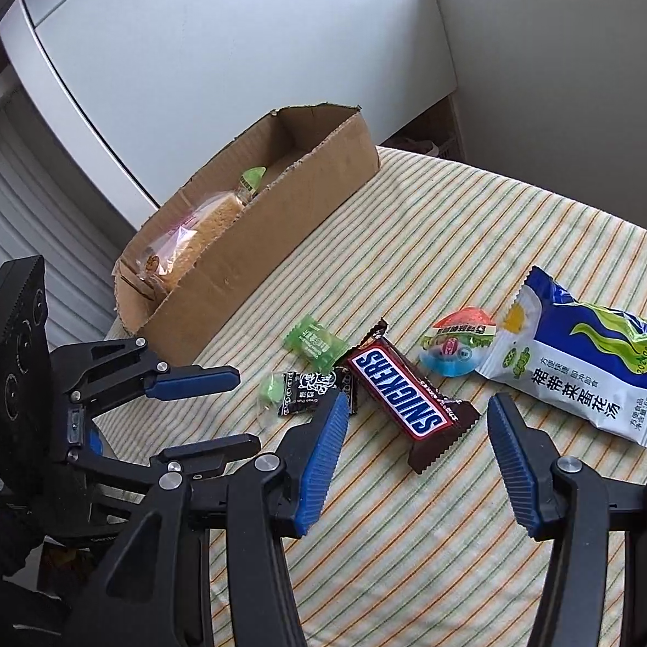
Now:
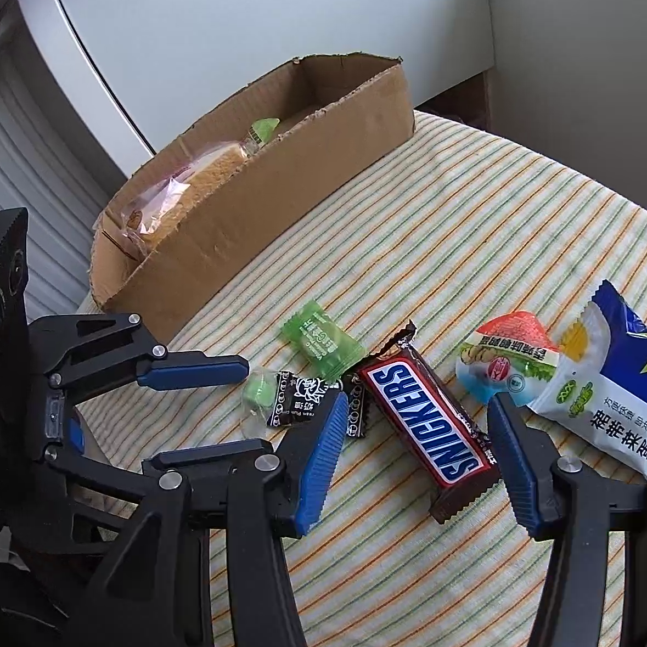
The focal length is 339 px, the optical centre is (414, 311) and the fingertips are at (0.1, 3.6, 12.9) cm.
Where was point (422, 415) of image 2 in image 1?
[393, 385]
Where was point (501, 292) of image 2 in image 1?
[454, 289]
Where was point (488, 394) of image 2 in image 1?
[445, 367]
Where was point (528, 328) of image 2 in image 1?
[473, 316]
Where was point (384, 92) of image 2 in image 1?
[350, 136]
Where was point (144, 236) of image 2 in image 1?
[162, 277]
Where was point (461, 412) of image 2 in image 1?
[424, 381]
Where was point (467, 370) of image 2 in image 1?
[427, 353]
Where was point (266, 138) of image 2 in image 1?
[256, 186]
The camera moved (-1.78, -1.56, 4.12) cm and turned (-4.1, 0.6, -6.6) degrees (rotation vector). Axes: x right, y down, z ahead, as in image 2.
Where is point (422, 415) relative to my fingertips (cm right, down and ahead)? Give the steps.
Match in image 1: (393, 385)
Lens distortion: small
With the camera's turn undone = (393, 385) rotated by (4.1, -0.6, 6.6) degrees = (383, 357)
Disparity in y = 357 - 415 = -58 px
Pixels from centre = 357 - 311 = 46 px
Depth = (focal length × move down - pixels from centre × move ahead) / disparity = (339 × (-1.56) - 46 × 4.12) / (-58) = (-528.84 - 189.52) / (-58) = -718.36 / (-58) = 12.4 cm
Right of the camera = (x - centre x) × depth / focal length = (422 - 414) × 12.4 / 339 = 0.3 cm
Down from the camera = (y - centre y) × depth / focal length = (415 - 311) × 12.4 / 339 = 3.8 cm
From the fingertips = (right, down, depth) - fingertips = (0.3, 3.8, 12.4) - (0.1, 3.6, 12.9) = (0.2, 0.2, -0.5) cm
Would closing now pinch that exact spot? yes
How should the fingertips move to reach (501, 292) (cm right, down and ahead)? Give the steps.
Match in image 1: (454, 289)
Lens distortion: small
With the camera's turn undone = (454, 289) rotated by (4.1, -0.6, 6.6) degrees = (454, 269)
Disparity in x = 454 - 501 = -47 px
Pixels from centre = 454 - 414 = 40 px
Depth = (focal length × move right - pixels from centre × move ahead) / disparity = (339 × (-1.78) - 40 × 4.12) / (-47) = (-603.42 - 164.8) / (-47) = -768.22 / (-47) = 16.3 cm
Right of the camera = (x - centre x) × depth / focal length = (501 - 414) × 16.3 / 339 = 4.2 cm
Down from the camera = (y - centre y) × depth / focal length = (292 - 311) × 16.3 / 339 = -0.9 cm
From the fingertips = (right, down, depth) - fingertips = (4.2, -0.9, 16.3) - (0.1, 3.6, 12.9) = (4.1, -4.5, 3.4) cm
Would closing now pinch that exact spot? no
